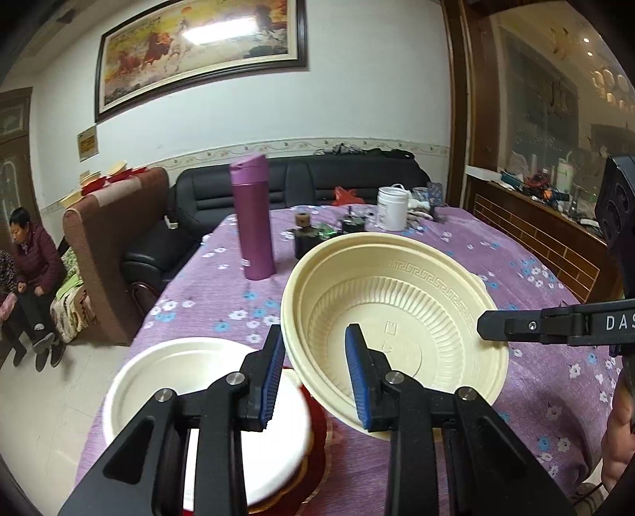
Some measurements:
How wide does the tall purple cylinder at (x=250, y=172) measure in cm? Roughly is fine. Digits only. 6
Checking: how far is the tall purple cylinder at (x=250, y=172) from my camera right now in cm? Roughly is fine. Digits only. 36
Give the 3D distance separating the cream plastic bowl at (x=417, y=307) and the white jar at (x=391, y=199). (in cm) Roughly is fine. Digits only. 47
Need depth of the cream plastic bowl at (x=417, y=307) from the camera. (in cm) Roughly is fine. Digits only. 18
